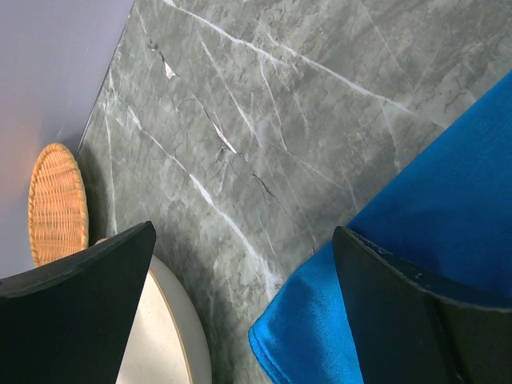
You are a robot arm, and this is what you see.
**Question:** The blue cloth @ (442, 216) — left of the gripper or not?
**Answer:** No.

